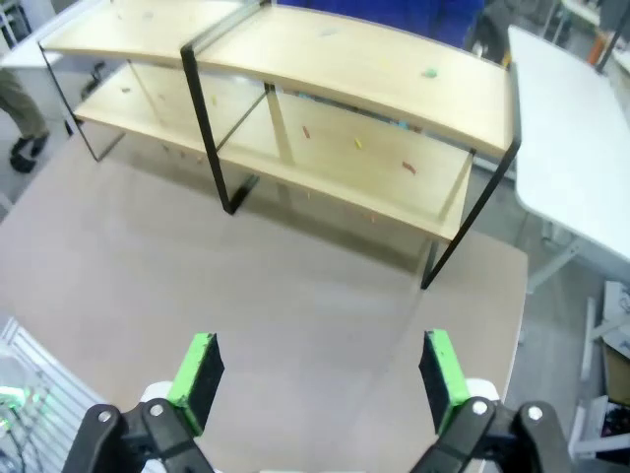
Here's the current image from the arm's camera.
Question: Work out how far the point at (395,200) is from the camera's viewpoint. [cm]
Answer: About 51.3 centimeters.

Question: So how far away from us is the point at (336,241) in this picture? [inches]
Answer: Around 26.0 inches.

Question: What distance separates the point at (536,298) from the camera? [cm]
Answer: Maybe 161.1 centimeters.

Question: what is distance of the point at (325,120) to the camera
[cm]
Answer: I'd say 59.6 centimeters.

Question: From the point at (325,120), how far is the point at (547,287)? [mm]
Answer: Somewhere around 1695 millimeters.

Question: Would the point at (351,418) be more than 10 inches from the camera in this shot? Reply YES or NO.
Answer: YES.

